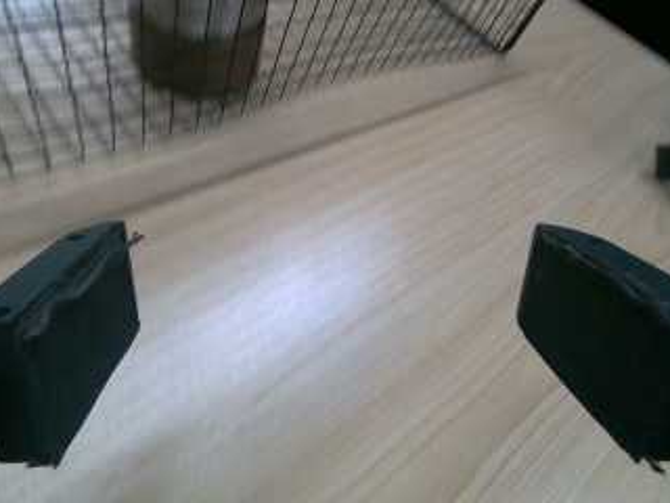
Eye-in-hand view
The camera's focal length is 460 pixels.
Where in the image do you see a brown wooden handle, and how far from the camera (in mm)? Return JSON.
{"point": null, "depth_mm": null}
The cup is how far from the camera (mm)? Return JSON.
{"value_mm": 209}
